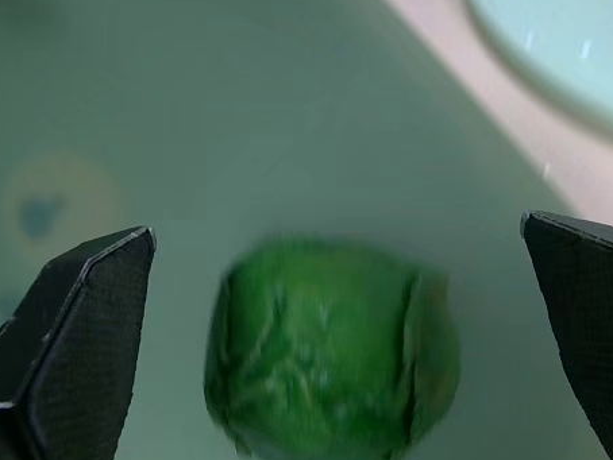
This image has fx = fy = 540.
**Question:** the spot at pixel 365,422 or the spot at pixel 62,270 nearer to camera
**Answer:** spot at pixel 62,270

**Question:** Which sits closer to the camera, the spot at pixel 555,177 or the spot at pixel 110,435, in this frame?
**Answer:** spot at pixel 110,435

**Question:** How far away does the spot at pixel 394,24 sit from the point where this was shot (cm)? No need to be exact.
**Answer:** 22

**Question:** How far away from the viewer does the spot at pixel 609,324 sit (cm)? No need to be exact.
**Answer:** 8

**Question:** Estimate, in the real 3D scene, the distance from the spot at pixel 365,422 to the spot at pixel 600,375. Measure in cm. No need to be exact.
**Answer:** 4

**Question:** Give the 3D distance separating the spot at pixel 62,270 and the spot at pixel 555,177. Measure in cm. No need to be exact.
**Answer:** 17

